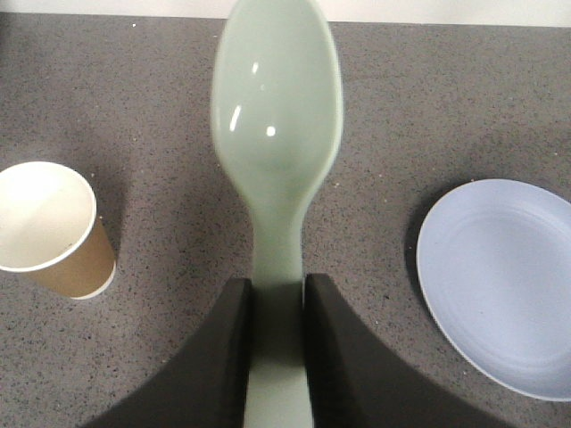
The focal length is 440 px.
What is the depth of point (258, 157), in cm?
14.0
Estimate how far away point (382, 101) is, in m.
0.576
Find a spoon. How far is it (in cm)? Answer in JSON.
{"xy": [277, 106], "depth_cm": 15.7}
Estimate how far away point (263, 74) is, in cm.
16.0
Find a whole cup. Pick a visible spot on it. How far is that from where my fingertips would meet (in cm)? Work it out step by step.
Where the fingertips would meet: at (277, 305), depth ≈ 12.0 cm
Whole cup: at (53, 234), depth ≈ 40.9 cm
Ahead = object depth - fingertip depth = 40.9 - 12.0 = 28.9 cm
Right of the fingertips ≈ -20.6 cm
Down from the fingertips ≈ 0.5 cm
Distance = √(ahead² + right² + down²) = √(28.9² + (-20.6)² + 0.5²) = 35.5 cm
